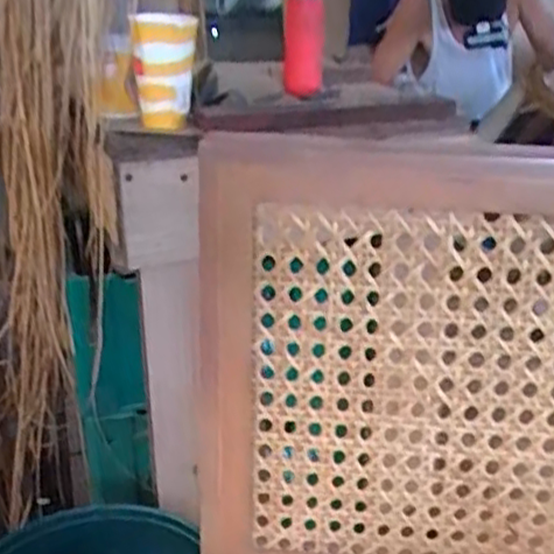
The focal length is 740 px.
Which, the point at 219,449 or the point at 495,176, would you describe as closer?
the point at 495,176

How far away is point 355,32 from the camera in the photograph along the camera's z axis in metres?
2.831

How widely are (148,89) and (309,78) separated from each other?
1.077ft

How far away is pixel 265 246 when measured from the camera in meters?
0.447

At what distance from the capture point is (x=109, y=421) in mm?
1014

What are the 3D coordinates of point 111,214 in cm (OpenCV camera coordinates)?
(-19.1, -7.2, 87.2)

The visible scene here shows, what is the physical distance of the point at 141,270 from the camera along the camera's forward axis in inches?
34.04

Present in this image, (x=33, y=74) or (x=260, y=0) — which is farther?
(x=260, y=0)

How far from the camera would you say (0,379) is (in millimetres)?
1037

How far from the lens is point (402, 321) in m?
0.451

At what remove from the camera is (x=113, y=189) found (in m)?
0.832

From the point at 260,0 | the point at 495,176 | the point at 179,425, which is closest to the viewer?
the point at 495,176

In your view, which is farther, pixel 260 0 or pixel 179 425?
pixel 260 0

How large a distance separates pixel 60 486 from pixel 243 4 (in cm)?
206.7

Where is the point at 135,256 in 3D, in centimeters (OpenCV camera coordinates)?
(-15.8, -2.3, 84.3)

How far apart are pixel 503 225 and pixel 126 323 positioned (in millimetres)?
639

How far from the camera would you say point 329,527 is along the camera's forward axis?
48.5 centimetres

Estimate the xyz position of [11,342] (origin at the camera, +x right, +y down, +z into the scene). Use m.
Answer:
(-0.375, 0.093, 1.062)

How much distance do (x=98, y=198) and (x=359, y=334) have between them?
50.7 cm

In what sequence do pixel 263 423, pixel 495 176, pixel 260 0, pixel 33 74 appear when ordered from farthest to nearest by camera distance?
pixel 260 0, pixel 33 74, pixel 263 423, pixel 495 176

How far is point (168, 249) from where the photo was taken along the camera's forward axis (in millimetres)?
839

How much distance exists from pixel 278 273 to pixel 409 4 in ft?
6.901

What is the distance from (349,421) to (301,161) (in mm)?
165
